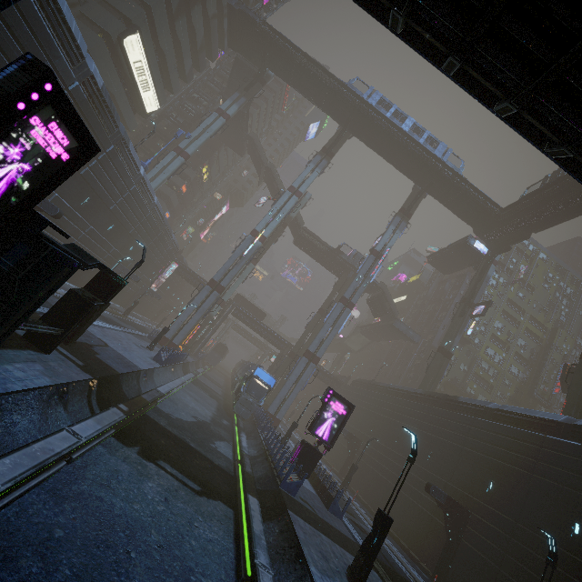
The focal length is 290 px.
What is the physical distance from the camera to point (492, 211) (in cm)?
4209

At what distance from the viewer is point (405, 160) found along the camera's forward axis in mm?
43594

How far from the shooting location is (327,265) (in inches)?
2217

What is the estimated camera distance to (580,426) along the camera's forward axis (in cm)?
1912

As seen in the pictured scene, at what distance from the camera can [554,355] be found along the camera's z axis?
57531 mm

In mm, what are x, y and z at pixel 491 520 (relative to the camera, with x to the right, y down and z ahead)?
(13491, 15448, 19578)

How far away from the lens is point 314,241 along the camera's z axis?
55156 millimetres

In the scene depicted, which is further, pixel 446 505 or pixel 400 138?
pixel 400 138

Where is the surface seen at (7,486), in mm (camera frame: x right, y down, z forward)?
(-5251, 3616, 5395)

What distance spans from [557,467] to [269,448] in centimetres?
1866

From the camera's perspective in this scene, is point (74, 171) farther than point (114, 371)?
No

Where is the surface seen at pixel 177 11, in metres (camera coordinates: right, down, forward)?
(-13.75, -33.96, 35.34)

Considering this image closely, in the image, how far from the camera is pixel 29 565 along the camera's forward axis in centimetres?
520

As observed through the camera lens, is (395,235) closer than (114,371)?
No

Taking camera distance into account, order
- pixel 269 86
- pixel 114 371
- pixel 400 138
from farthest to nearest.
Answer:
pixel 269 86 > pixel 400 138 > pixel 114 371

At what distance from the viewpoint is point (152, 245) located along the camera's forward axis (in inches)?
1657

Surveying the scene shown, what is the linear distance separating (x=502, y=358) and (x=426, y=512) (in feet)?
147

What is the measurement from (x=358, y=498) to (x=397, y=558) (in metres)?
12.2

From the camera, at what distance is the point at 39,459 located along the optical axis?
21.3 ft

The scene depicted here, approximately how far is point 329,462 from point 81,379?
133 ft

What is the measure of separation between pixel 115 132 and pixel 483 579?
4158cm

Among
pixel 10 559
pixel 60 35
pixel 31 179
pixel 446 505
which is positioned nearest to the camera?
pixel 10 559

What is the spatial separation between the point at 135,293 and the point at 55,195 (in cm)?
2665
